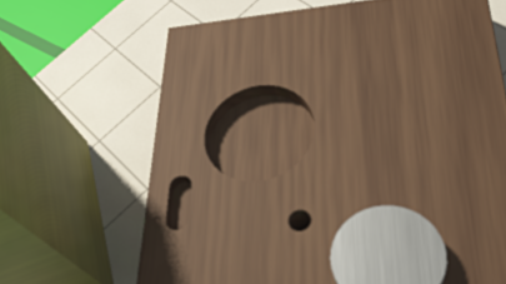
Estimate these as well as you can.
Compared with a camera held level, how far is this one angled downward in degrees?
approximately 56 deg
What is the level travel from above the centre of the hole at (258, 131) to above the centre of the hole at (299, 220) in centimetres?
approximately 3 centimetres
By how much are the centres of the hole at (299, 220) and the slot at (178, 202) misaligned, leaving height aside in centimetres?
approximately 4 centimetres
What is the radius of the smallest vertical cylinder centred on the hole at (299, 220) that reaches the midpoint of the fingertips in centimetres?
approximately 6 centimetres
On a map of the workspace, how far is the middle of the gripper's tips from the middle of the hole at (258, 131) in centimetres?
approximately 8 centimetres
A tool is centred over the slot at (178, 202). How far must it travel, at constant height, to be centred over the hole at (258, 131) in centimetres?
approximately 3 centimetres
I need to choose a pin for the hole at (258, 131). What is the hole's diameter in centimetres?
approximately 4 centimetres
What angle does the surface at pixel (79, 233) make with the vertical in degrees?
approximately 0 deg
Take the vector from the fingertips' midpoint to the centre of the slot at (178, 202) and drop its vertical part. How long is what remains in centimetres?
approximately 6 centimetres
